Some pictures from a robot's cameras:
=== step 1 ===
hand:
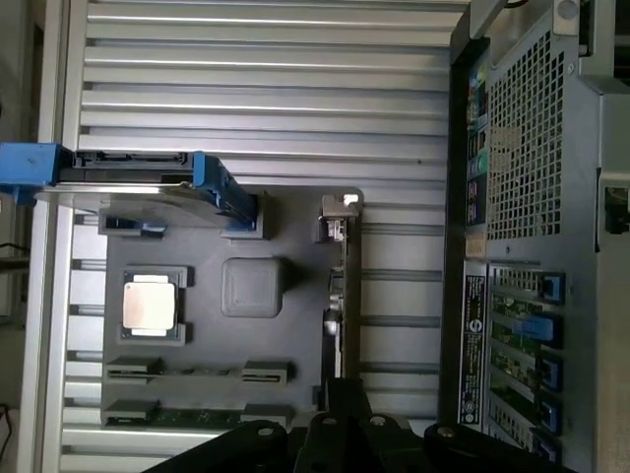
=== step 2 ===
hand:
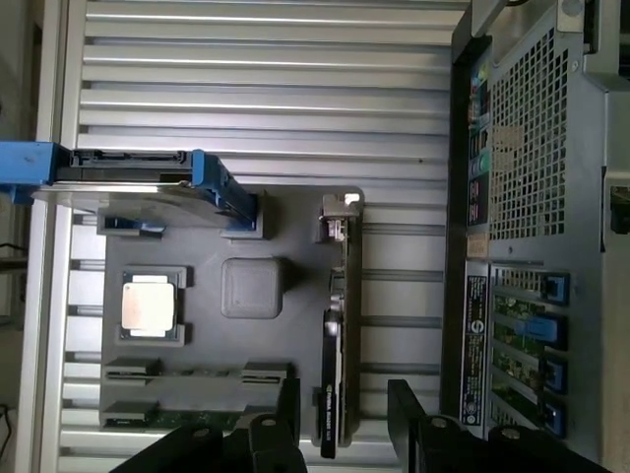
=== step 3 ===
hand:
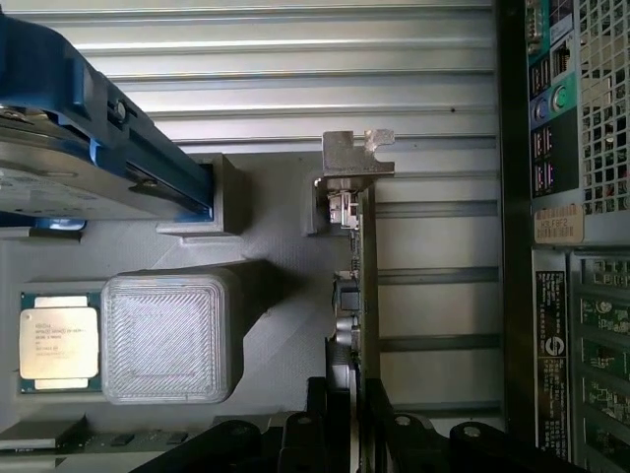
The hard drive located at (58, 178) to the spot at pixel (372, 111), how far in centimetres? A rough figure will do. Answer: roughly 17 centimeters
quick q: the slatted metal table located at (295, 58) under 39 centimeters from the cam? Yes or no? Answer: yes
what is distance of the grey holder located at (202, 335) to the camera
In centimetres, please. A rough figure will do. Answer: roughly 8 centimeters
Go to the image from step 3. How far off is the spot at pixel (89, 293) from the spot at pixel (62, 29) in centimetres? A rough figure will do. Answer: roughly 16 centimeters
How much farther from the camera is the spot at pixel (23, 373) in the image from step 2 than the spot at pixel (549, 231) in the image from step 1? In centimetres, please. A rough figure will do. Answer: 13 centimeters
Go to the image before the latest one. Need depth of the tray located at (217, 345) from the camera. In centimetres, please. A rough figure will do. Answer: roughly 32 centimeters
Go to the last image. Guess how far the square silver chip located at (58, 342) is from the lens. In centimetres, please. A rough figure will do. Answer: roughly 20 centimeters
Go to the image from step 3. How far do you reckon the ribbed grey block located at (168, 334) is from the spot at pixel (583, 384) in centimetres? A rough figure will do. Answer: roughly 22 centimeters
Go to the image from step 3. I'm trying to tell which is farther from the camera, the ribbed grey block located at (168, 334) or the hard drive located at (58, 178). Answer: the hard drive
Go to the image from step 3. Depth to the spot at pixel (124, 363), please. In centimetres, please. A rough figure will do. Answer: roughly 8 centimeters
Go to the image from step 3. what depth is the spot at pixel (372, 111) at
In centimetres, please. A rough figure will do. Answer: roughly 23 centimeters
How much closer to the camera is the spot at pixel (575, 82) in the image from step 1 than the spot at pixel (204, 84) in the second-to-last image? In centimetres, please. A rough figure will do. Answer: 16 centimeters
